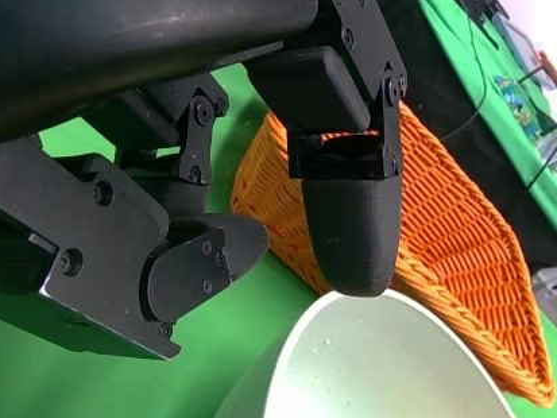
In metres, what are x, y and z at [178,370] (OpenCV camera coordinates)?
(-0.048, 0.077, 0.266)

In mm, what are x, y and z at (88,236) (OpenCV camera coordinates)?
(-30, 4, 86)

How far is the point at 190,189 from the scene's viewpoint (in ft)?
0.455

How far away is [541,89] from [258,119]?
1110mm

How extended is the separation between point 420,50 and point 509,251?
1.474 ft

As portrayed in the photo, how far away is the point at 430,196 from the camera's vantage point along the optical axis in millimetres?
480

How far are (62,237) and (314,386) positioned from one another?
24.1cm

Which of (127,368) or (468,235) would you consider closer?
(127,368)

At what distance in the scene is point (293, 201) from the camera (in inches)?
12.79

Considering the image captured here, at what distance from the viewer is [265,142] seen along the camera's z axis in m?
0.322

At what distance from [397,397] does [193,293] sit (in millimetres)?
246

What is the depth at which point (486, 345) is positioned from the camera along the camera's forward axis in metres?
0.319

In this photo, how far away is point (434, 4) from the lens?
82.6cm

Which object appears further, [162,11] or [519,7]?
[519,7]

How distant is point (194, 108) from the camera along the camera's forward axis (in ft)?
0.454

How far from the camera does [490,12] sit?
1.448m

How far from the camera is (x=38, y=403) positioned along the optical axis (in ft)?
0.707

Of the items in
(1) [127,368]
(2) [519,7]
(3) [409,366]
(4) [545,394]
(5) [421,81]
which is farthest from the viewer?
(2) [519,7]

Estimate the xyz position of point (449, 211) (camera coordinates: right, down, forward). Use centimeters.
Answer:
(16.1, 0.2, 48.7)

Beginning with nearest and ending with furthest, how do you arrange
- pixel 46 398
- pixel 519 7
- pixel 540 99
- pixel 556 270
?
pixel 46 398
pixel 556 270
pixel 540 99
pixel 519 7

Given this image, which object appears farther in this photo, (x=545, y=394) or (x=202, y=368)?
(x=545, y=394)

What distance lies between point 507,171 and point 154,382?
2.641 feet

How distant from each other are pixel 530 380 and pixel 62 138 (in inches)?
12.58
